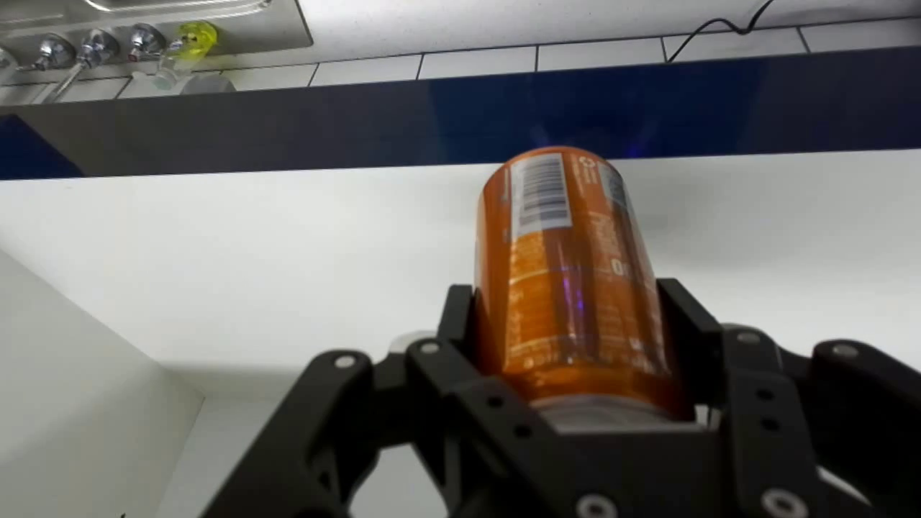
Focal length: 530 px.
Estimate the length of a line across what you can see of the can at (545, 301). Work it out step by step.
Physical span ~ 5.1 cm
Edge pixels: (477, 320), (652, 272)
Span in the image = sqrt((652 - 477)**2 + (320 - 272)**2) = 181 px
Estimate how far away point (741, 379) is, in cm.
9.6
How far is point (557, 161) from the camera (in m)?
0.17
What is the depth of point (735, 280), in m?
0.30
